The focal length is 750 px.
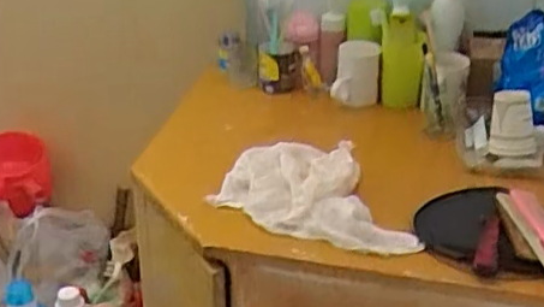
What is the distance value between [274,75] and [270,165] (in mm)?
386

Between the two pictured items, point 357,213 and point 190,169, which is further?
point 190,169

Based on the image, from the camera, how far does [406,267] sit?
94.0 centimetres

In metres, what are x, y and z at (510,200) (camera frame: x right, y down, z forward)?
(0.326, 0.064, 1.030)

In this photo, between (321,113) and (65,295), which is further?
(65,295)

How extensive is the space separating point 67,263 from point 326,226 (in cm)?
99.7

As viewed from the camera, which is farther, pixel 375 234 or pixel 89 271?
pixel 89 271

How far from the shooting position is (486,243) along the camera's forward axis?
3.020 feet

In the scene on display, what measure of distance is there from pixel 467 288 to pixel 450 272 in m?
0.027

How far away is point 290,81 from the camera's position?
53.42 inches

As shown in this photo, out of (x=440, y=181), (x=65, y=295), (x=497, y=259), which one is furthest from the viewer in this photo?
(x=65, y=295)

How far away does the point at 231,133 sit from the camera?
1.340 meters

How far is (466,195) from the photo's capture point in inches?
43.45

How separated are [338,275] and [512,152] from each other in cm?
42.9

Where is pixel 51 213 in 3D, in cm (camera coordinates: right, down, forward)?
(-52.7, 14.3, 180.2)

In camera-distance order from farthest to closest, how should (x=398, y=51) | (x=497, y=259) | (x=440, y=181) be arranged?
(x=398, y=51), (x=440, y=181), (x=497, y=259)

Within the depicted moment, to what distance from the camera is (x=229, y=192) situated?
3.641ft

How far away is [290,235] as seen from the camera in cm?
99.6

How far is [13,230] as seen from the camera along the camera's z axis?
1.835 metres

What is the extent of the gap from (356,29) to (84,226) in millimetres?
839

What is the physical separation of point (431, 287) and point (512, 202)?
0.624 ft

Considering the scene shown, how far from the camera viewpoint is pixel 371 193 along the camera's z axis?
1253mm

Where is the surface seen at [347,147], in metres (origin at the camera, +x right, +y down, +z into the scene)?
(0.112, -0.009, 1.117)
